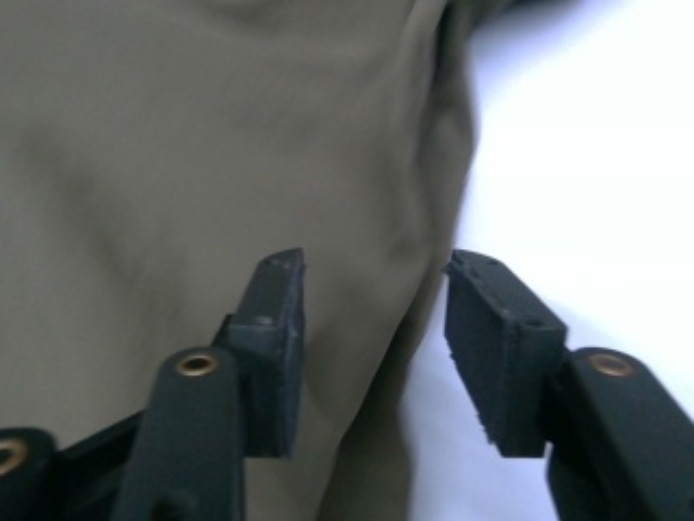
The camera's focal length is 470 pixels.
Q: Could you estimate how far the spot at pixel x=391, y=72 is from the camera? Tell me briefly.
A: Close to 170 millimetres.
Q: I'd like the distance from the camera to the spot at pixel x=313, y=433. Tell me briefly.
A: About 122 millimetres from the camera.
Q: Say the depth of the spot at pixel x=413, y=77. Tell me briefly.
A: That's 165 millimetres.
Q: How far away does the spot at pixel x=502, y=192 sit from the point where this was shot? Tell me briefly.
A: 169 millimetres.
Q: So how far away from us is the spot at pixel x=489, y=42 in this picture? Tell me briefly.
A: The spot at pixel x=489, y=42 sits about 192 millimetres away.
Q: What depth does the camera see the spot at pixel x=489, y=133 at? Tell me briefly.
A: Somewhere near 177 millimetres.
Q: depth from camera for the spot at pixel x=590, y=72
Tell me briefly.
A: 185 millimetres or so.
